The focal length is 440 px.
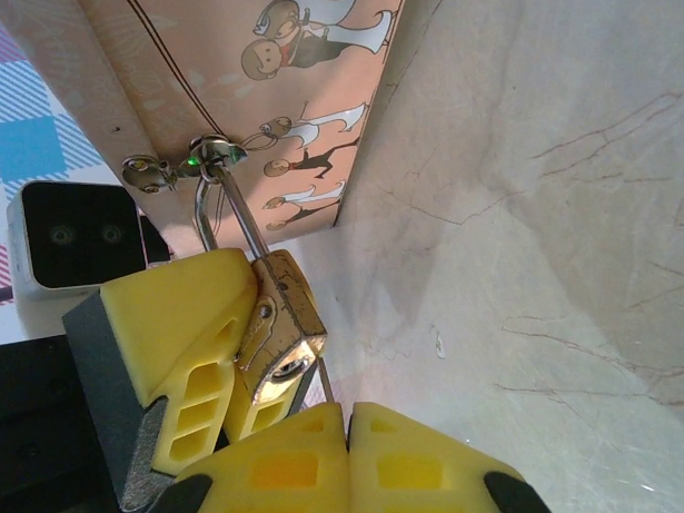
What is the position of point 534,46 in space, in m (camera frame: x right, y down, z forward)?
(0.038, -0.041, 0.086)

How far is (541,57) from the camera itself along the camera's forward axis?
0.278 ft

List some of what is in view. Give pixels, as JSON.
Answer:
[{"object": "key", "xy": [321, 378]}]

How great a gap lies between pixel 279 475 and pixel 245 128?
95mm

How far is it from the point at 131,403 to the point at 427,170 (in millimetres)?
104

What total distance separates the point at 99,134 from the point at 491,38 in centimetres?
9.2

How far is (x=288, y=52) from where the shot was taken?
0.11 meters

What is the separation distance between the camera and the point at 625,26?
6.8 cm

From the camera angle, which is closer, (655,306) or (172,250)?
(655,306)

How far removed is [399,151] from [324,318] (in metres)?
0.22

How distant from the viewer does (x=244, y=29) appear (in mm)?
97

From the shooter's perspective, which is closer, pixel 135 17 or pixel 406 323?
pixel 135 17

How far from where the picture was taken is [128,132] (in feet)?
0.35

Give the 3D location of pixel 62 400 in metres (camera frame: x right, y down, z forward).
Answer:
(-0.087, 0.045, 0.134)

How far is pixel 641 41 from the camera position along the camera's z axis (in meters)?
0.07

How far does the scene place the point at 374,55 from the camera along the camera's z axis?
12.4 cm

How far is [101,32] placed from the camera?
8.3cm

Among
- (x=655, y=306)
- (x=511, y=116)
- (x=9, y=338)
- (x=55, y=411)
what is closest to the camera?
(x=655, y=306)
